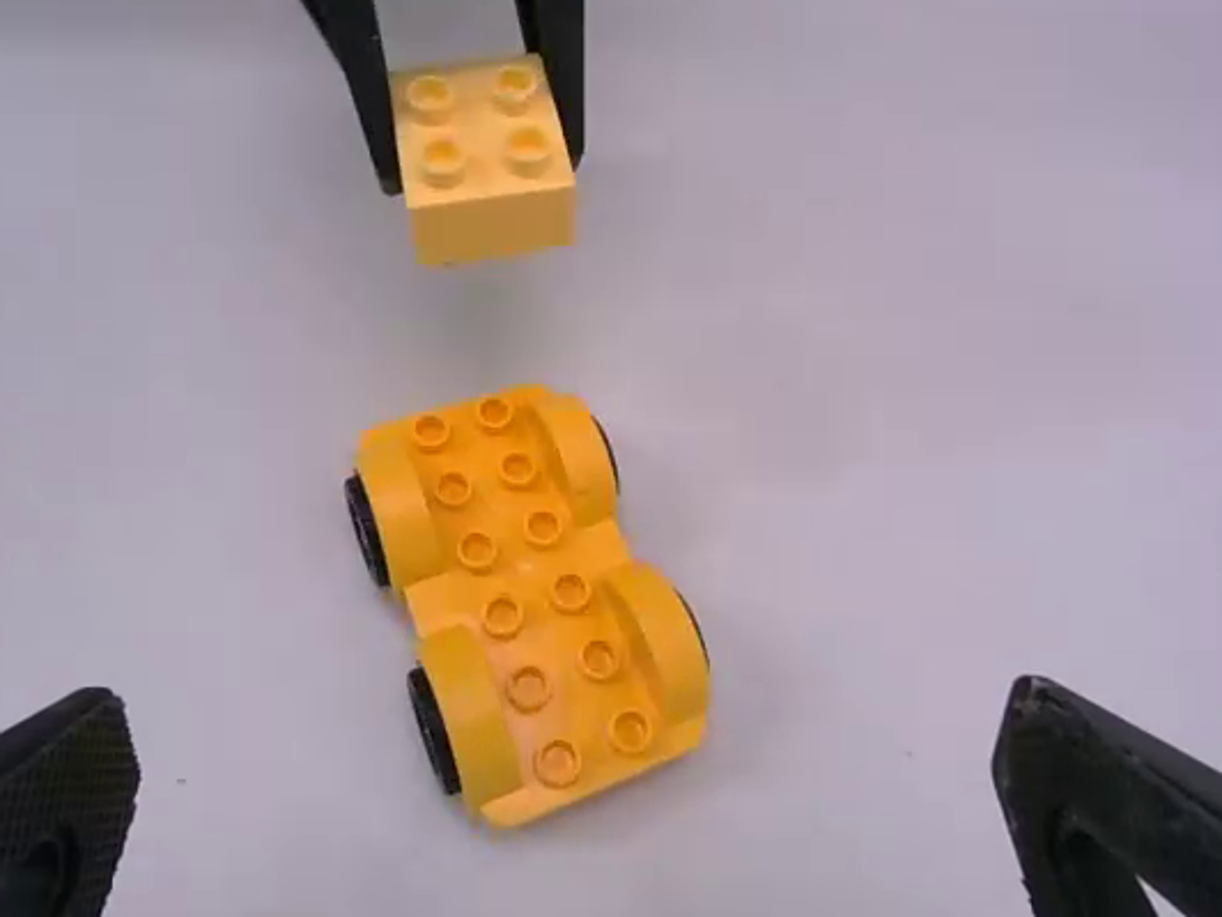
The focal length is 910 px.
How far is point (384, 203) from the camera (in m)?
0.284
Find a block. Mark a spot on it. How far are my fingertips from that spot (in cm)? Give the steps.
Where the fingertips would meet: pixel (562, 734), depth ≈ 9.5 cm
Block: pixel (485, 164), depth ≈ 17.3 cm
Ahead = object depth − fingertip depth = 17.3 − 9.5 = 7.8 cm
Right of the fingertips ≈ -1.4 cm
Down from the fingertips ≈ -8.1 cm
Total distance = √(ahead² + right² + down²) = √(7.8² + (-1.4)² + (-8.1)²) = 11.3 cm
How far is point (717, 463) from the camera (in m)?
0.248
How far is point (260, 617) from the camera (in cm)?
21.1
